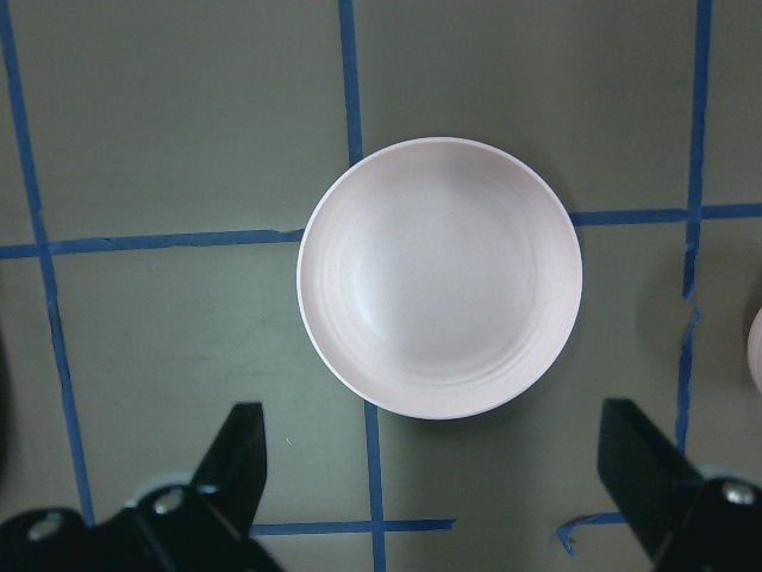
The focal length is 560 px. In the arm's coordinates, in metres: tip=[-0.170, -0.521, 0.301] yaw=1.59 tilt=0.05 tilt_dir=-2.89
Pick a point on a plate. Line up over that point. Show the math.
Plate: pixel (441, 262)
Where the gripper would land: (418, 280)
Offset right in the picture ≈ 0.017 m
Offset up in the picture ≈ 0.013 m
Picture right, in the arm's axes = (cos(yaw), sin(yaw)) = (cos(1.59), sin(1.59)) = (-0.019, 1.000)
Picture up, in the arm's axes = (-sin(yaw), cos(yaw)) = (-1.000, -0.019)
Move = offset right × picture right + offset up × picture up = 0.017 × (-0.019, 1.000) + 0.013 × (-1.000, -0.019) = (-0.013, 0.017) m
New position = tip + move = (-0.170, -0.521) + (-0.013, 0.017) = (-0.183, -0.504) m
Distance to move = √((-0.013)² + 0.017²) = 0.021 m
Lined up already (within 0.02 m)? 0.021 ≥ 0.02, so no
